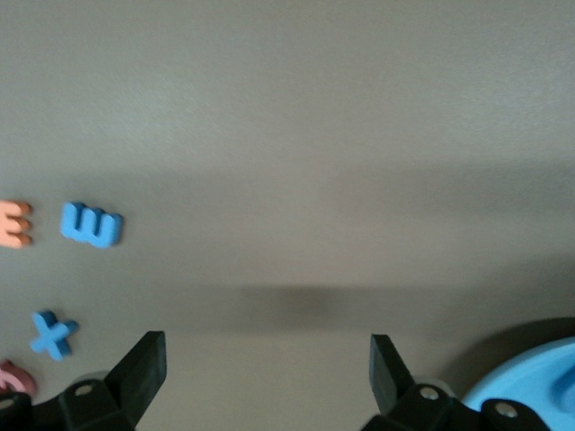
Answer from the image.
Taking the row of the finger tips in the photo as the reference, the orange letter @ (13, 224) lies above it.
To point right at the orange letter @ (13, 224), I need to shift 181 millimetres to the left and 52 millimetres up.
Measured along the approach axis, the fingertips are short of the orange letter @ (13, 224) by 79 millimetres.
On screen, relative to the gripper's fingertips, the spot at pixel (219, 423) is lower.
